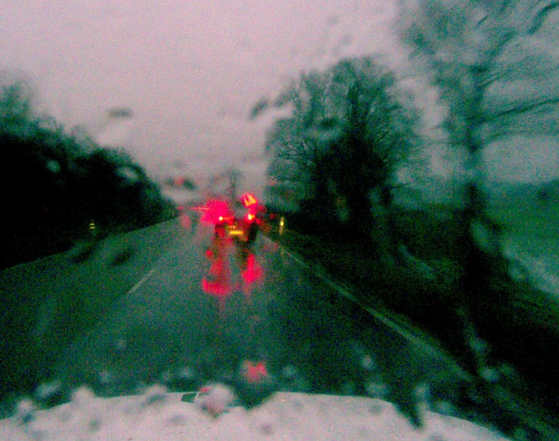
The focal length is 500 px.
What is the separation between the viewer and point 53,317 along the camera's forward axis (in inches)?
271

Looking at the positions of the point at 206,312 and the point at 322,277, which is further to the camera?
the point at 322,277

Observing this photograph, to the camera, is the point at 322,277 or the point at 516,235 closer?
the point at 322,277

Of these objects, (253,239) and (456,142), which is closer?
(456,142)

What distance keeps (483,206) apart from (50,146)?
2523 cm

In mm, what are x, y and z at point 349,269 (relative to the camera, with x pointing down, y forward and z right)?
(1075, 11410, 1474)

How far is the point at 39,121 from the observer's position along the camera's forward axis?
2393cm

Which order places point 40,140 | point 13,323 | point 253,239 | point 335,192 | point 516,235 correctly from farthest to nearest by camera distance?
point 335,192, point 40,140, point 253,239, point 516,235, point 13,323

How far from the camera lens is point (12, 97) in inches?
891

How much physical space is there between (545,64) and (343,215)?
36.6 metres

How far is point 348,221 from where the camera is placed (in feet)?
155

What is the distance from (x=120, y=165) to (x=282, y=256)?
102 feet

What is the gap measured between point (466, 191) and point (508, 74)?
290cm

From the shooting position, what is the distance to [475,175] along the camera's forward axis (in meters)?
11.9

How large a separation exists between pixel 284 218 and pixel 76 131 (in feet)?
75.5

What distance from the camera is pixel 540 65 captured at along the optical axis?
11.4 m

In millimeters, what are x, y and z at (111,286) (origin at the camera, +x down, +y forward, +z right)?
(1260, 9209, -3241)

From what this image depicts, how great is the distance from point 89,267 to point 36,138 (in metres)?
19.3

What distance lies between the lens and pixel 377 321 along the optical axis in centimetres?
705

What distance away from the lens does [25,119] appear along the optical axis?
24.2 m

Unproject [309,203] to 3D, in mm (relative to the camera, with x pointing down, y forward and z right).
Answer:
(-1590, 46298, 2415)

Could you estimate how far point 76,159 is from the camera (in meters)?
36.0

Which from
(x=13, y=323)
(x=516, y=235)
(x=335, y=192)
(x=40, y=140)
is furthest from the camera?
(x=335, y=192)
